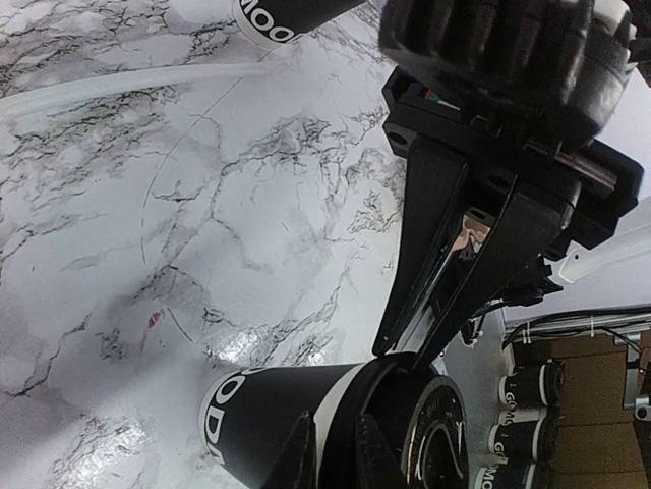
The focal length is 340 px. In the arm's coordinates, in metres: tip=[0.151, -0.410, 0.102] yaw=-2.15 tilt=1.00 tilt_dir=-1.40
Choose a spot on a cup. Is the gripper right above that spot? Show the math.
Cup: pixel (259, 418)
Spot straight below the gripper: (333, 429)
Error right in the image ≈ 0.008 m (measured parallel to the ground, though from here the point appears left of the landing spot)
Error up in the image ≈ -0.008 m (measured parallel to the ground, though from here the point appears above the landing spot)
Image right, in the arm's axes = (cos(yaw), sin(yaw)) = (cos(-2.15), sin(-2.15)) = (-0.547, -0.837)
Image up, in the arm's axes = (-sin(yaw), cos(yaw)) = (0.837, -0.547)
Move = error right × image right + error up × image up = 0.008 × (-0.547, -0.837) + (-0.008) × (0.837, -0.547) = (-0.011, -0.002) m
Goal = tip + move = (0.151, -0.410) + (-0.011, -0.002) = (0.140, -0.412) m
Length of the move = √((-0.011)² + (-0.002)²) = 0.011 m
Lined up (within 0.02 m)? 0.011 < 0.02, so yes
